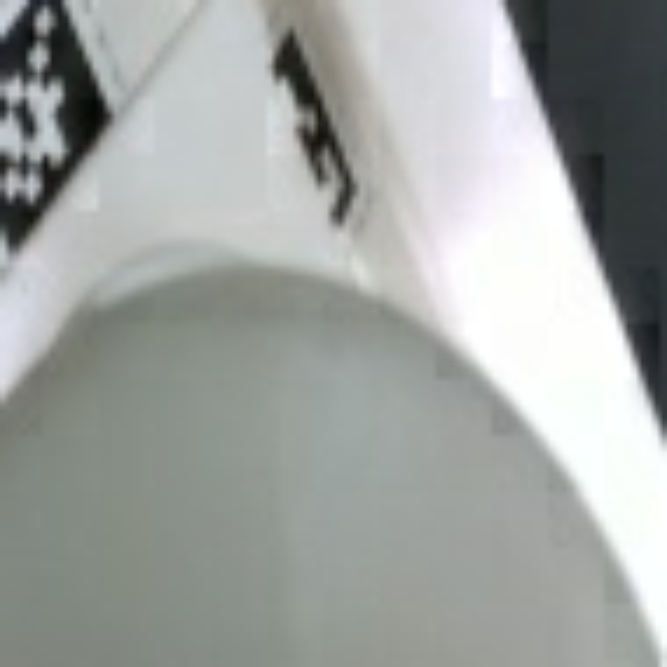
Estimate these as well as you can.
- Tell me the distance between the camera and point (87, 516). [mm] Digits only.
= 67
- How far is point (80, 221) to point (150, 80)? [mm] Digits only.
= 13
- How much farther into the scene does point (80, 221) lie than point (87, 649)? [mm] Digits only.
= 70
- What depth would a depth sensor at the camera report for point (143, 52)? [mm] Digits only.
= 177
- What's the depth to point (150, 80)? [mm] Digits only.
= 137
